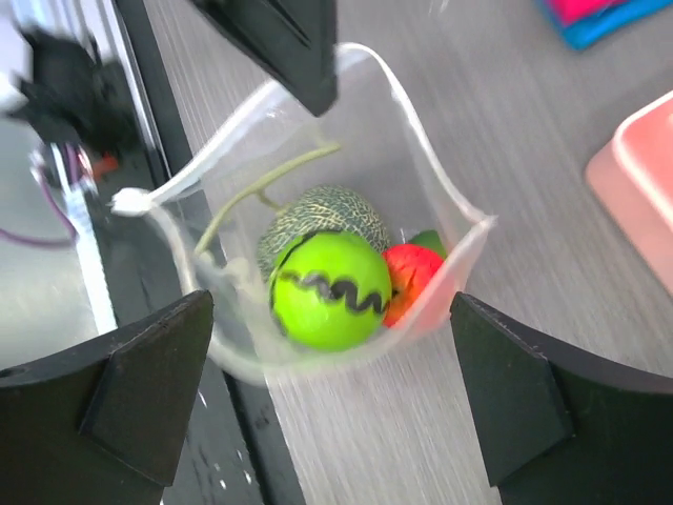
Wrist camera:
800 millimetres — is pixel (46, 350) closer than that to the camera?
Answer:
Yep
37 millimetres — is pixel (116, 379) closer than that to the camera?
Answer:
Nope
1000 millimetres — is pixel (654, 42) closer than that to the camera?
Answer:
Yep
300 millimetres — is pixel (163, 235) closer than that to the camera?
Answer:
Nope
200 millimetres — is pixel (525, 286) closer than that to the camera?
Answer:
Nope
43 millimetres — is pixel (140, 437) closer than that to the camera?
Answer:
Nope
